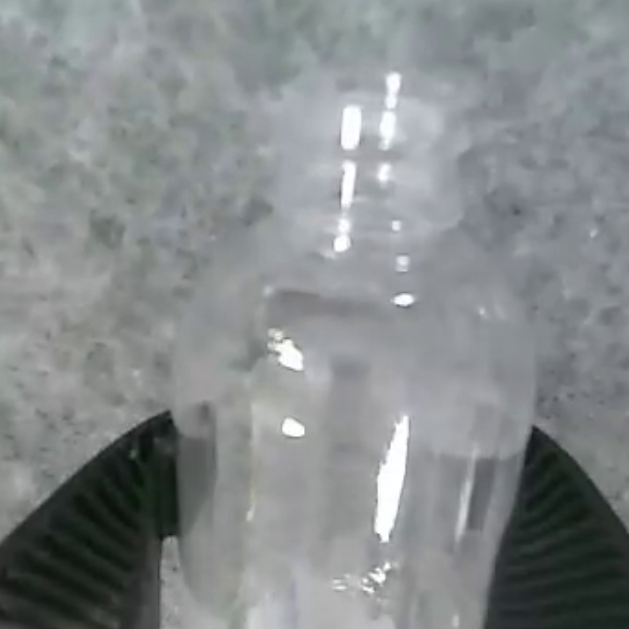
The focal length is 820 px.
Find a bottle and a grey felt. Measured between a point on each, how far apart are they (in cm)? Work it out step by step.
Bottle: pixel (354, 353), depth ~ 11.7 cm
Grey felt: pixel (0, 68), depth ~ 11.0 cm
Gap in the image plane ~ 6.1 cm
Depth gap = 11.7 - 11.0 = 0.7 cm
Distance = sqrt(gap in the image plane**2 + depth gap**2) = sqrt(6.1**2 + 0.7**2) = 6.1 cm
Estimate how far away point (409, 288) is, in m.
0.113
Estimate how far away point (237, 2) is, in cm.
10.5
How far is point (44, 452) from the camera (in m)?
0.134
